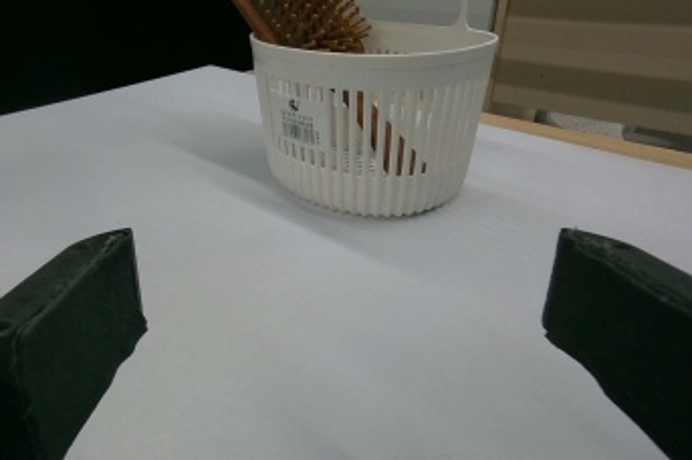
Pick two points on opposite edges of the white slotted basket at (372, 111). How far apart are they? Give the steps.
Physical size ≈ 14.6 cm
Edge pixels: (265, 142), (487, 84)
Size in pixels = √((487 − 265)² + (142 − 84)²) = 229 px
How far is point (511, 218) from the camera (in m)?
0.276
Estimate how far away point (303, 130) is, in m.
0.266
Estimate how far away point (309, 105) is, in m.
0.253
